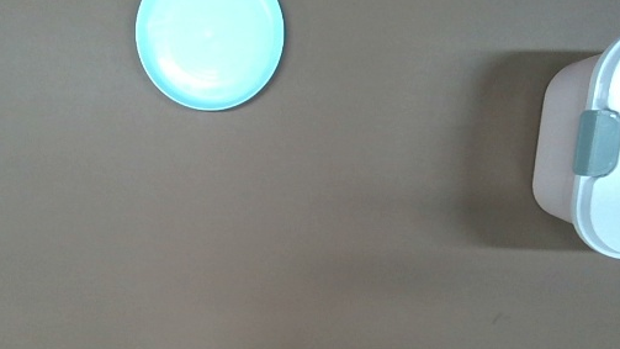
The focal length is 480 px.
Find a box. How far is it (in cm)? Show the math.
Position in the image: (607, 153)
Edge pixels: (590, 58), (590, 246)
Span in the image = 246 - 58 = 188 px
Real span ≈ 20.2 cm
Distance from the camera = focal length * real span / span in the image = 480 * 20.2 / 188 = 51.6 cm
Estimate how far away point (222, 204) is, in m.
0.65
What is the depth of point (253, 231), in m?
0.66
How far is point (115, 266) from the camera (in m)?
0.67
